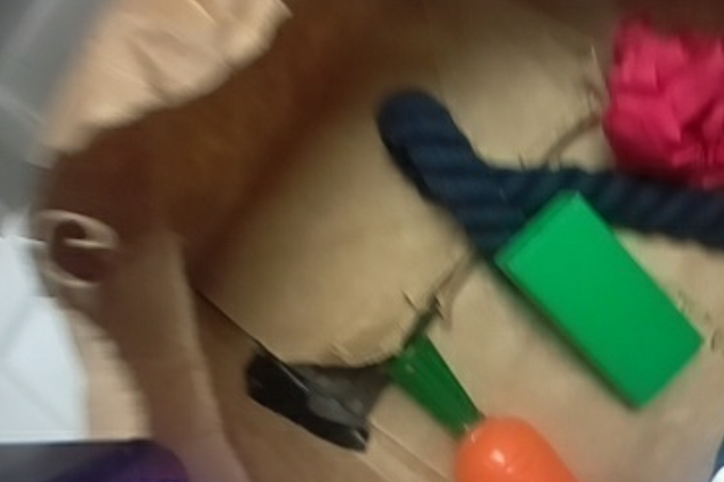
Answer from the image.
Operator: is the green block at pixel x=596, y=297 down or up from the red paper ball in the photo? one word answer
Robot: Down.
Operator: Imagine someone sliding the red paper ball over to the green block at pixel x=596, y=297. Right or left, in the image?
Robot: Left.
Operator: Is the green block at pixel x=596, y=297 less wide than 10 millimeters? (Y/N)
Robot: N.
